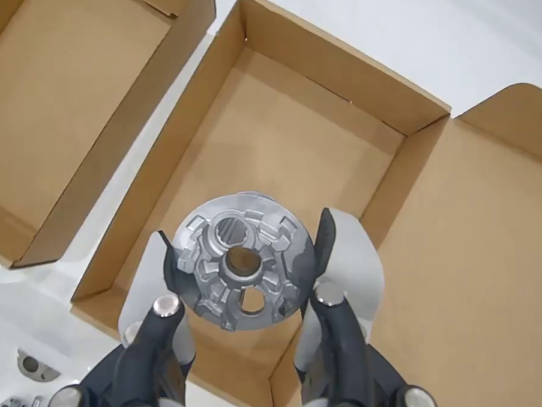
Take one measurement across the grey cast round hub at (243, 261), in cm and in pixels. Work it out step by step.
True span ≈ 5.3 cm
Endpoints: (202, 318), (284, 208)
Apparent span = √((284 − 202)² + (318 − 208)²) = 137 px
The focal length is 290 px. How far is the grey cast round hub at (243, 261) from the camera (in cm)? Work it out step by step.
Depth = focal length × true span / apparent span = 290 × 5.3 / 137 = 11.2 cm
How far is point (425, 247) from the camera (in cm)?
23.6
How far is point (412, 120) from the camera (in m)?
0.27
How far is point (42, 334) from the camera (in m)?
0.31
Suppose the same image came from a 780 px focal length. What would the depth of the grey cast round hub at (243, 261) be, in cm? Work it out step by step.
Depth = focal length × true span / apparent span = 780 × 5.3 / 137 = 30.2 cm
